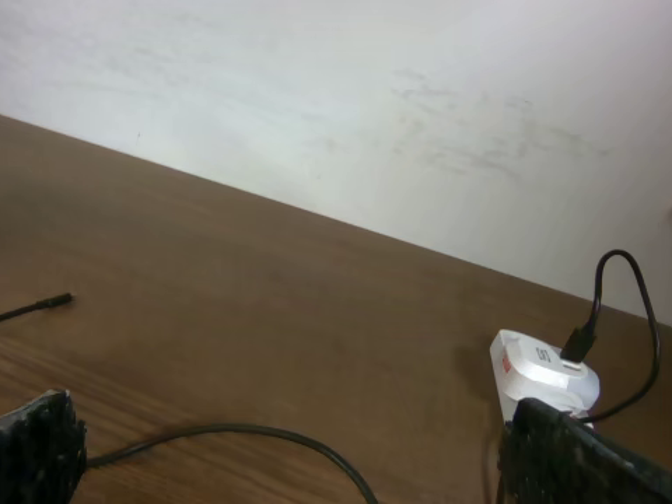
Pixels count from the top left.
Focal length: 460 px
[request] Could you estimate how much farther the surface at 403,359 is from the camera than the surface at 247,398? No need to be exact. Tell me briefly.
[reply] by 9 cm
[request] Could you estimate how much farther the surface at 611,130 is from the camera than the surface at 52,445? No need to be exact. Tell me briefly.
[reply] by 47 cm
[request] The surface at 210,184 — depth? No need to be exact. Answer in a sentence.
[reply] It's roughly 63 cm from the lens.
